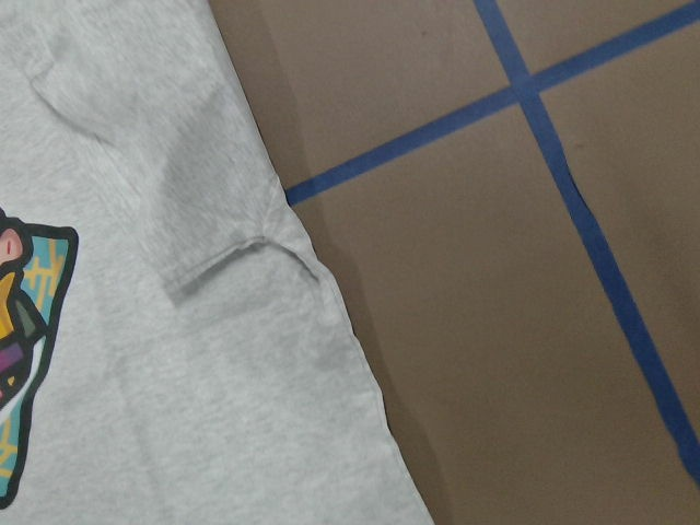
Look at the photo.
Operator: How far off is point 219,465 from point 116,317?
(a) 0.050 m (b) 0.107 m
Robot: (b) 0.107 m
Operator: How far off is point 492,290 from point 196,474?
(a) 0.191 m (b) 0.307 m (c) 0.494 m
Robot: (a) 0.191 m
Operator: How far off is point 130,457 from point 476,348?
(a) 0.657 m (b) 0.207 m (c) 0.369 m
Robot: (b) 0.207 m
